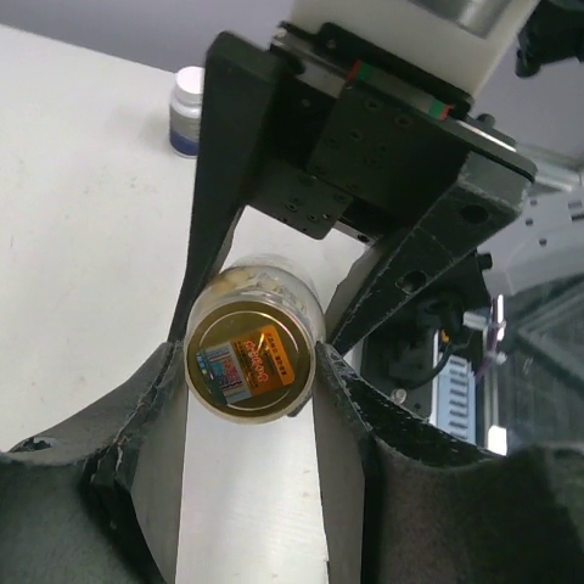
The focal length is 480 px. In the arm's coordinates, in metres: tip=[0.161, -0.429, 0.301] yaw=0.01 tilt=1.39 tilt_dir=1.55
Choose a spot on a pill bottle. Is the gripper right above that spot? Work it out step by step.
Pill bottle: at (189, 79)
Going straight down, the gripper lands at: (253, 354)
Offset right in the picture: about -0.039 m
Offset up in the picture: about 0.356 m
Picture right, in the arm's axes = (cos(yaw), sin(yaw)) = (cos(0.01), sin(0.01)) = (1.000, 0.010)
Picture up, in the arm's axes = (-sin(yaw), cos(yaw)) = (-0.010, 1.000)
Move = offset right * picture right + offset up * picture up = -0.039 * (1.000, 0.010) + 0.356 * (-0.010, 1.000) = (-0.043, 0.356) m
Target = tip + move = (0.161, -0.429) + (-0.043, 0.356) = (0.118, -0.073) m
Distance to move = sqrt((-0.043)^2 + 0.356^2) = 0.359 m
Lined up (within 0.02 m)? 0.359 >= 0.02, so no
